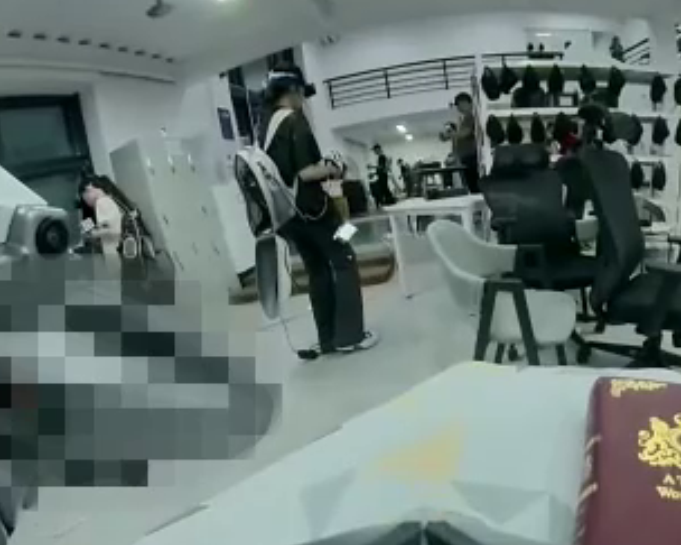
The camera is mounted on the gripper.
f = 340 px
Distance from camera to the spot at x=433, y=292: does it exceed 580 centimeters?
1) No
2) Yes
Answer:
1
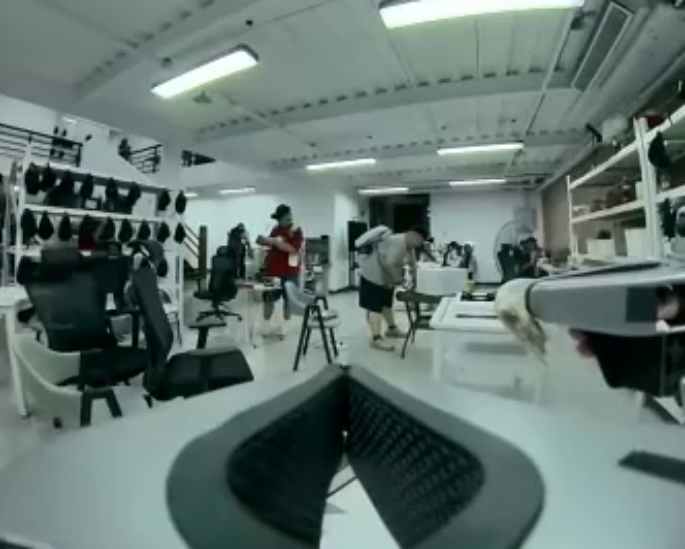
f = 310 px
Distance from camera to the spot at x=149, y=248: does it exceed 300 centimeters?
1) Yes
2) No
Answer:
2
